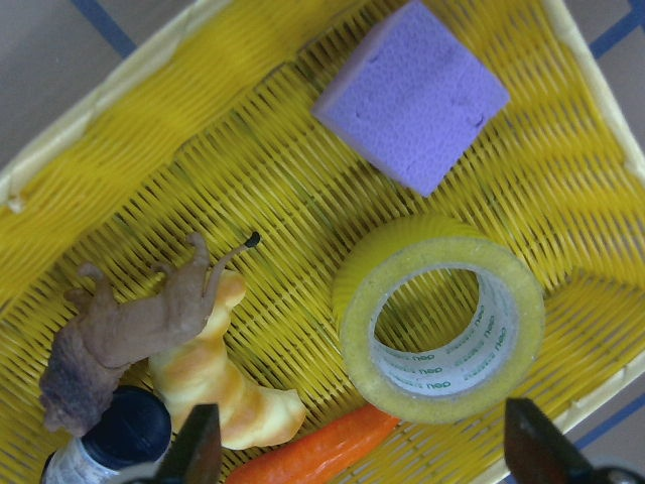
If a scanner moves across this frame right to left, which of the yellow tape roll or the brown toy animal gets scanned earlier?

The yellow tape roll

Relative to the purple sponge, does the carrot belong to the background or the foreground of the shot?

The background

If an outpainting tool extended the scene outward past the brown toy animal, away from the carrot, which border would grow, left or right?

Left

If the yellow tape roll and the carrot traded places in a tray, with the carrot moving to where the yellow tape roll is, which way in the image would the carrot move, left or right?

Right

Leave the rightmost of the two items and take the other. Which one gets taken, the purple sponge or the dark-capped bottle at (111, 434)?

The dark-capped bottle

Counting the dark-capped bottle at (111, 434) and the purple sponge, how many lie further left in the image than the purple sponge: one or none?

One

